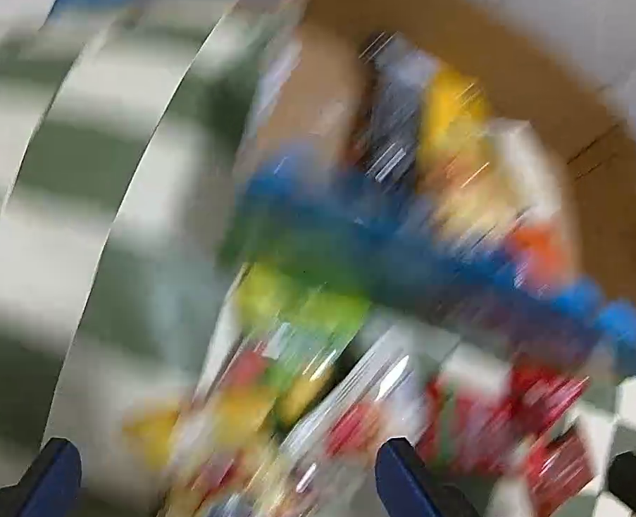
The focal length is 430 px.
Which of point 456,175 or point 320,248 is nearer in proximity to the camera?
point 320,248

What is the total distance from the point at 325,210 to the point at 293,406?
0.381 ft

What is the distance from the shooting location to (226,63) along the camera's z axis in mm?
300

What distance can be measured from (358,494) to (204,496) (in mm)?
99

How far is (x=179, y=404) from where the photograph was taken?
21.5 centimetres

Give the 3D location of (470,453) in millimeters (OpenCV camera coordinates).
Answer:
(112, 128, 266)

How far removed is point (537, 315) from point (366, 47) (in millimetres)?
252

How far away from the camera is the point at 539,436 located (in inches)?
11.13

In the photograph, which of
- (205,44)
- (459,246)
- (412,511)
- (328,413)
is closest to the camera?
(412,511)

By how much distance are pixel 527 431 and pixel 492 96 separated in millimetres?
290

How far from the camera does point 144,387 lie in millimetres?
211

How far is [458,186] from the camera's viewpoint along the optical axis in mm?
261

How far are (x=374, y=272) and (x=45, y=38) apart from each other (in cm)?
31.0

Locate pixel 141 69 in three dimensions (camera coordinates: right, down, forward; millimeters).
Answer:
(-119, -141, 274)

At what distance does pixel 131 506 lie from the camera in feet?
0.63

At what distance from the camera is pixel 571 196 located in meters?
0.40

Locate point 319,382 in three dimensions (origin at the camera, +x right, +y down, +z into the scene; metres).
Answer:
(0.002, 0.070, 0.239)

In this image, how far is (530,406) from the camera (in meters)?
0.28

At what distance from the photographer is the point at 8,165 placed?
22.0 centimetres

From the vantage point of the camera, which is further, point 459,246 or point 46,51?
point 46,51

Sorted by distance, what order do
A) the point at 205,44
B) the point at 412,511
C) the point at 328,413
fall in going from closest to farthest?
the point at 412,511 → the point at 328,413 → the point at 205,44

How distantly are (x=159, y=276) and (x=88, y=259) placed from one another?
4.3cm

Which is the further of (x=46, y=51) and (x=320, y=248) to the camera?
(x=46, y=51)
